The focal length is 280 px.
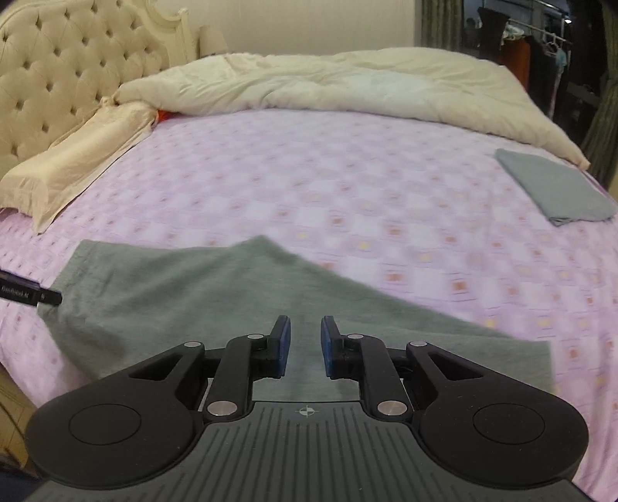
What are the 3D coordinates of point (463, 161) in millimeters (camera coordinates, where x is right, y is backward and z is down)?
(325, -491, -201)

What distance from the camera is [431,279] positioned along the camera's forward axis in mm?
288

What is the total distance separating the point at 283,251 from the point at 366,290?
0.107 meters

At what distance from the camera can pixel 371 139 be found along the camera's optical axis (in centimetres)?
57.5

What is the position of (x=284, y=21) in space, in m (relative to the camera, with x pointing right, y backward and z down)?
(-0.136, -1.445, -1.632)

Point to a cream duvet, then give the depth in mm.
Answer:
(328, 85), 777 mm

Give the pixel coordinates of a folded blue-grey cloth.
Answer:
(556, 189)

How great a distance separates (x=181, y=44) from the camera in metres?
1.232

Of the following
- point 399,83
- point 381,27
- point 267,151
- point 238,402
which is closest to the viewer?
point 238,402

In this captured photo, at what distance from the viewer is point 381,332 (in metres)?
0.245

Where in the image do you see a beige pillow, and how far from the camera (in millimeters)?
[77, 154], 571 millimeters

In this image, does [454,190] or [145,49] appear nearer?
[454,190]

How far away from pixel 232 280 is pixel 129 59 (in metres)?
1.374

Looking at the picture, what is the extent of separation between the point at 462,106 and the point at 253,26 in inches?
65.77

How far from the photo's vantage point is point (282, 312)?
0.265 metres

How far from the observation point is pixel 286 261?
31.9 cm

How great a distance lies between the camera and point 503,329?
9.27 inches

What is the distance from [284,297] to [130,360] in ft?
0.565

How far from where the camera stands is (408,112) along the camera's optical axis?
2.223ft

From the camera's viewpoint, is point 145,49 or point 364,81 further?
point 145,49
